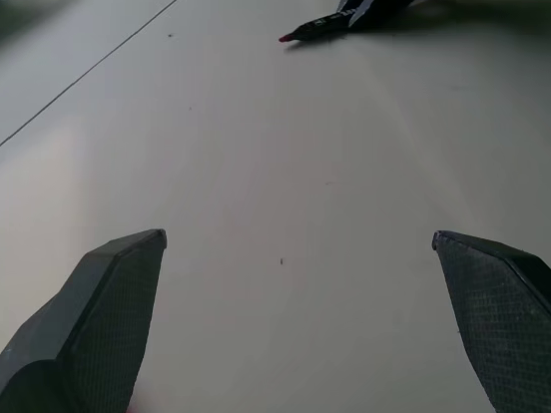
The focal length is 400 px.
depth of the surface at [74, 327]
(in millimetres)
Roughly 58 mm
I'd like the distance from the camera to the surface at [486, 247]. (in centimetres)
Roughly 8.2 cm
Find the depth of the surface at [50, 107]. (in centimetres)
Roughly 20.5 cm
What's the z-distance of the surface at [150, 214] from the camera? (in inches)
Roughly 6.6 in
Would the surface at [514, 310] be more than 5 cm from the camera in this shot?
Yes
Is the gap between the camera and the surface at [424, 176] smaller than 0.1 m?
No
